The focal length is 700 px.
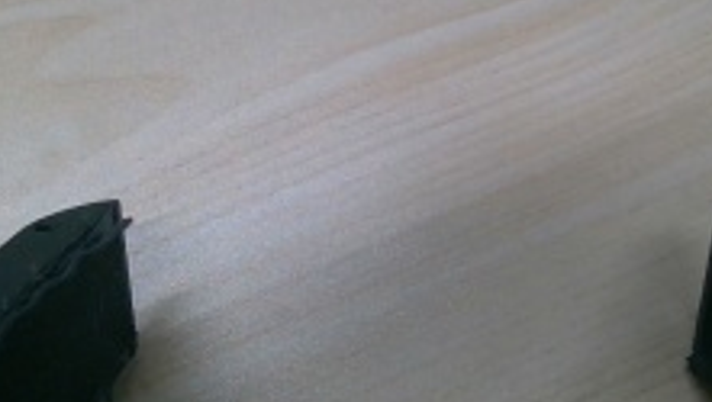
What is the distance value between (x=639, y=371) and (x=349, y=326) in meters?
0.043

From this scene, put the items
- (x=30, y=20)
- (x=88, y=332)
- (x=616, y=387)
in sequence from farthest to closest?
(x=30, y=20)
(x=616, y=387)
(x=88, y=332)

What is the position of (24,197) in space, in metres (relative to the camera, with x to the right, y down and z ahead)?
(-0.055, -0.001, 0.116)

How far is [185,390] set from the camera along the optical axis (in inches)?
4.00

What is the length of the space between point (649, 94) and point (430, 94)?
4.0 centimetres

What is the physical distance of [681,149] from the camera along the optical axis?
4.74 inches

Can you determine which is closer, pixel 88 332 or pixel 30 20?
pixel 88 332

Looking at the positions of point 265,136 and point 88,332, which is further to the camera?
point 265,136

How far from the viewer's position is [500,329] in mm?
106

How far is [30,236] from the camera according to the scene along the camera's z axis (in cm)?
8.2

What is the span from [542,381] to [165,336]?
57 millimetres

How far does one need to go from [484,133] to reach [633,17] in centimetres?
4.0

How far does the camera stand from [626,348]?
104mm

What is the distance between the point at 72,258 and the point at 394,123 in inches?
2.48

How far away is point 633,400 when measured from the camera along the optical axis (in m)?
0.101

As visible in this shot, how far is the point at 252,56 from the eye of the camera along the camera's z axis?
0.129 m

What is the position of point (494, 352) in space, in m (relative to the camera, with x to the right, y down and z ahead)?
(0.021, 0.023, 0.104)

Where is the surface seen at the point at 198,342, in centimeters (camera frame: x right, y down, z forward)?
(-2.4, 2.1, 10.5)

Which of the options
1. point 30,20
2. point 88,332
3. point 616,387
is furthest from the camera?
point 30,20

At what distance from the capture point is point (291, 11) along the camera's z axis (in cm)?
13.5

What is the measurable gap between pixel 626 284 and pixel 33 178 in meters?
0.098

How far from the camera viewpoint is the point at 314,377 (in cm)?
10.2

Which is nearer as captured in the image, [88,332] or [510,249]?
[88,332]
